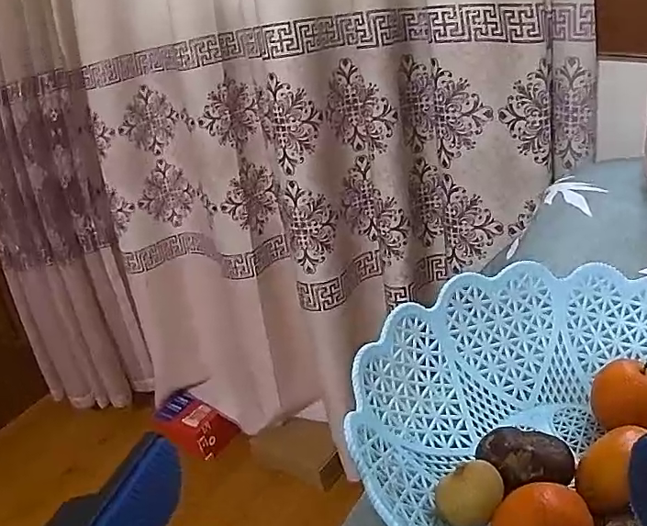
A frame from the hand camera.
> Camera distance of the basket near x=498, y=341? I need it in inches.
approximately 11.5 inches
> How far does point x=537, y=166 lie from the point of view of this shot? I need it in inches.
approximately 26.6 inches
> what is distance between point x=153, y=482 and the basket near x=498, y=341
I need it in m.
approximately 0.230 metres
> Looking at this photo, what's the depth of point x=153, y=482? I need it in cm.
approximately 10.0 centimetres
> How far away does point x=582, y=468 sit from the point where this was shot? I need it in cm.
approximately 20.5 centimetres
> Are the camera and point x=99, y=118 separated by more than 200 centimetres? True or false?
false
